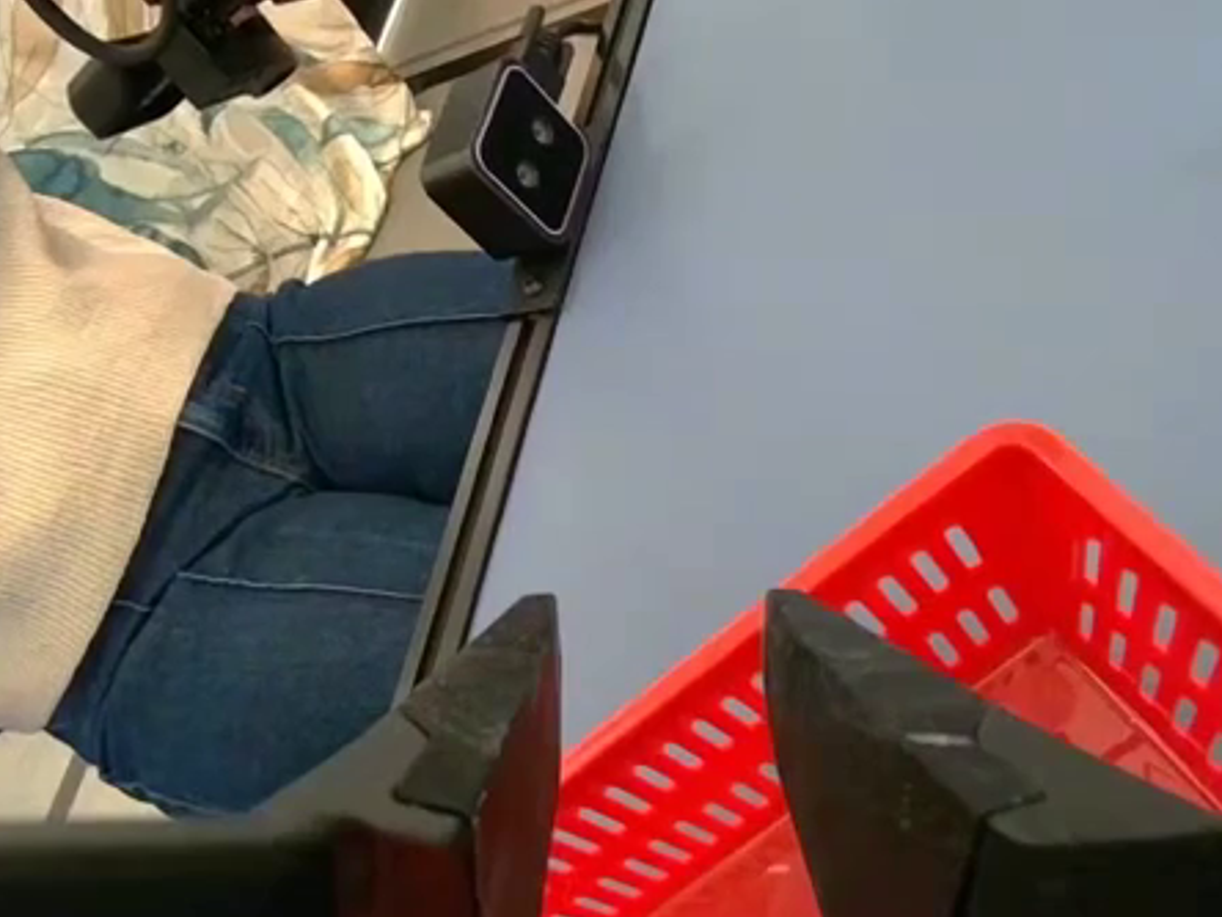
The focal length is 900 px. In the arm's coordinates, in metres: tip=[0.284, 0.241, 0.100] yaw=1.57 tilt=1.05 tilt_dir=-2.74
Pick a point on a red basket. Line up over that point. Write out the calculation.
Red basket: at (1011, 557)
Spot straight below the gripper: (914, 803)
Gap right in the image ≈ 0.033 m
Gap up in the image ≈ 0.033 m
Image right, in the arm's axes = (cos(yaw), sin(yaw)) = (cos(1.57), sin(1.57)) = (0.001, 1.000)
Image up, in the arm's axes = (-sin(yaw), cos(yaw)) = (-1.000, 0.001)
Move = gap right × image right + gap up × image up = 0.033 × (0.001, 1.000) + 0.033 × (-1.000, 0.001) = (-0.033, 0.033) m
Target = tip + move = (0.284, 0.241) + (-0.033, 0.033) = (0.251, 0.274) m
Distance to move = √((-0.033)² + 0.033²) = 0.047 m
Lined up before moving (within 0.02 m)? 0.047 ≥ 0.02, so no
